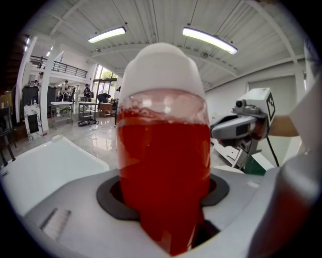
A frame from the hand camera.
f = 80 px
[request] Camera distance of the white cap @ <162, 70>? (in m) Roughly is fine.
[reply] That's 0.05 m.
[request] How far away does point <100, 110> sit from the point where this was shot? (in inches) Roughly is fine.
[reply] Somewhere near 129 in.
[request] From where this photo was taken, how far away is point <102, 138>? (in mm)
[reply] Roughly 1557 mm from the viewpoint.
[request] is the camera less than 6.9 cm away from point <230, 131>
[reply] No
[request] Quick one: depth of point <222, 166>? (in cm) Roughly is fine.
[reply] I'd estimate 108 cm.
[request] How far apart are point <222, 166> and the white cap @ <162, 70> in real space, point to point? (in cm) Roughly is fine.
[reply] I get 167 cm.
